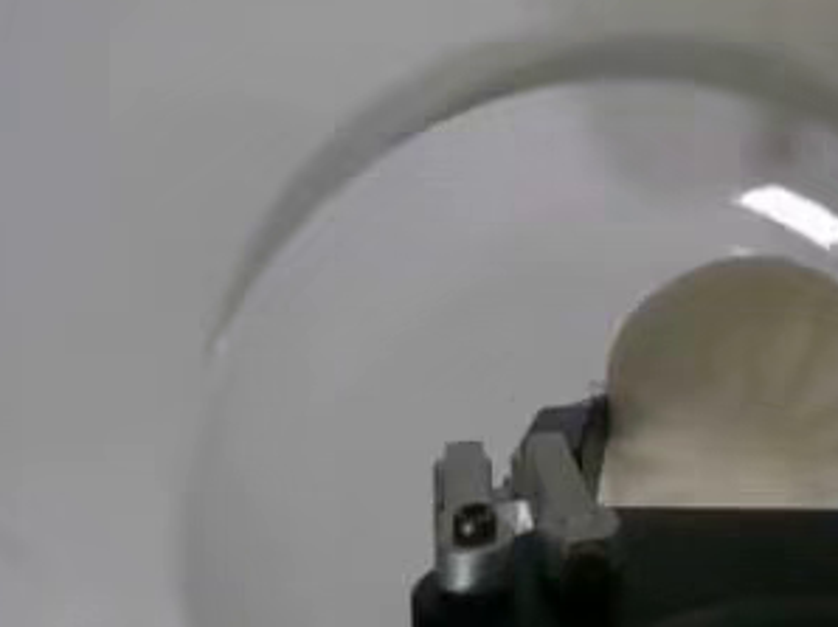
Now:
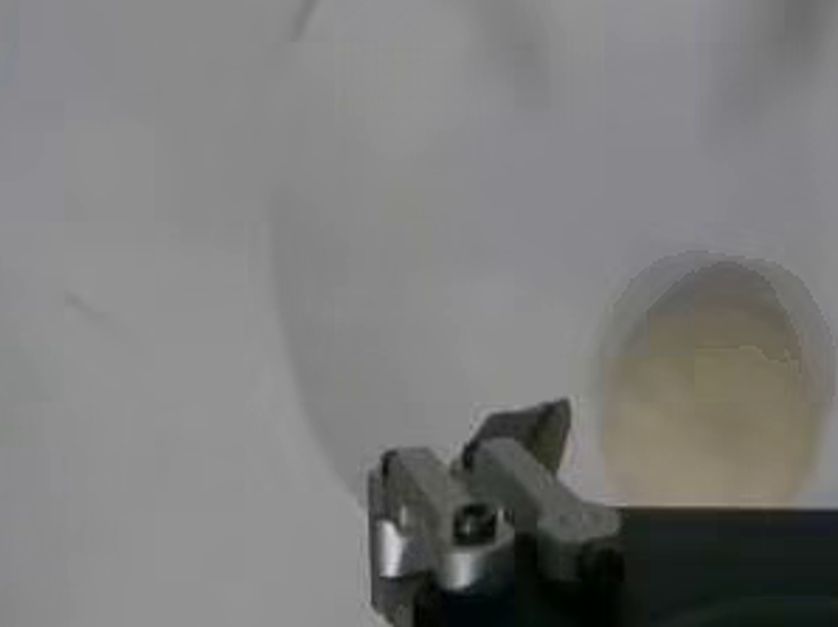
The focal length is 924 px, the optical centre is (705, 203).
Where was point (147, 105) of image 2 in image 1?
[86, 319]
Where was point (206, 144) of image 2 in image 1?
[139, 363]
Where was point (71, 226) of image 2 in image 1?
out of view
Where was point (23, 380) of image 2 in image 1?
out of view
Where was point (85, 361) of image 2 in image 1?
out of view
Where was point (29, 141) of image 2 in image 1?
out of view
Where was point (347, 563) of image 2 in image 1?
out of view
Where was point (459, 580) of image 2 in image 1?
on the gripper
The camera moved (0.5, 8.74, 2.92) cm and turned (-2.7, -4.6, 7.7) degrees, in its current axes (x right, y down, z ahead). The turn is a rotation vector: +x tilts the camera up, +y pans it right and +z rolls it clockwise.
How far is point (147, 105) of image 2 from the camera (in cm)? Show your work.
Match in image 1: (86, 319)
Lens distortion: small
Corrected for the turn = (86, 319) rotated by (2.7, 4.6, -7.7) degrees = (208, 343)
Disparity in y = 343 − 105 = 238 px
Pixels from centre = 343 − 203 = 140 px
Depth = (focal length × move down − pixels from centre × move ahead) / disparity = (924 × 8.74 − 140 × 2.92) / 238 = (8075.76 − 408.8) / 238 = 7666.96 / 238 = 32.2 cm
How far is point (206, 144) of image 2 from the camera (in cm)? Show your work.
Match in image 1: (139, 363)
Lens distortion: small
Corrected for the turn = (139, 363) rotated by (2.7, 4.6, -7.7) degrees = (262, 378)
Disparity in y = 378 − 144 = 234 px
Pixels from centre = 378 − 203 = 175 px
Depth = (focal length × move down − pixels from centre × move ahead) / disparity = (924 × 8.74 − 175 × 2.92) / 234 = (8075.76 − 511) / 234 = 7564.76 / 234 = 32.3 cm
